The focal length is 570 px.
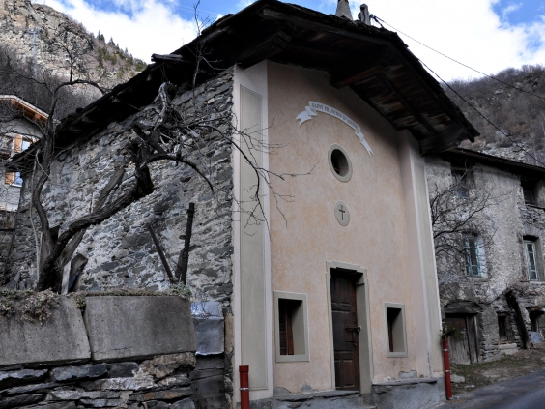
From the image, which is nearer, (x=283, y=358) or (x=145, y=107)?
(x=283, y=358)

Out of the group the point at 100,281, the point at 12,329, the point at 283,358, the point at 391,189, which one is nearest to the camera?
the point at 12,329

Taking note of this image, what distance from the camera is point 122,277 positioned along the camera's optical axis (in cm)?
758

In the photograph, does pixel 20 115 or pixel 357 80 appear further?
pixel 20 115

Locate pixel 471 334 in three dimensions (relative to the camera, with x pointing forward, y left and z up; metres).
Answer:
(13.83, -4.89, -3.19)

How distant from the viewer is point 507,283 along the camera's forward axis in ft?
48.4

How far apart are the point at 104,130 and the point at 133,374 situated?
5.15m

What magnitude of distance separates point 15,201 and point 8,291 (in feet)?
52.8

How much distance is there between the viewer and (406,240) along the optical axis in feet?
31.4

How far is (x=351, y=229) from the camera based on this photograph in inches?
326

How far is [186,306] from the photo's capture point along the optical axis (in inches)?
210

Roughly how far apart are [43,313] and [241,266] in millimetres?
2332

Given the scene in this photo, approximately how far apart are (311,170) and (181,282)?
9.08 ft

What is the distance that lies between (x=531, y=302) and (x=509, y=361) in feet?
9.18

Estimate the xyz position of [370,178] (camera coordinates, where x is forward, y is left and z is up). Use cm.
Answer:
(902, -157, 42)

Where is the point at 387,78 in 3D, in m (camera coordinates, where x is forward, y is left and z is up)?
(8.78, -1.81, 1.97)

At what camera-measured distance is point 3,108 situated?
15.7 meters

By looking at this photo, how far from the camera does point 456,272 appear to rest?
13.9m

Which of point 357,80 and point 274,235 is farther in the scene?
point 357,80

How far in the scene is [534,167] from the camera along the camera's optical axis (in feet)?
52.2

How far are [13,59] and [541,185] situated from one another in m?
25.3

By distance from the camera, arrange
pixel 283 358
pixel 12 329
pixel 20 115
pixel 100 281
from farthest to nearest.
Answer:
1. pixel 20 115
2. pixel 100 281
3. pixel 283 358
4. pixel 12 329

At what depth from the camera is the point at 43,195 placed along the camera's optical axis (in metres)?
10.2
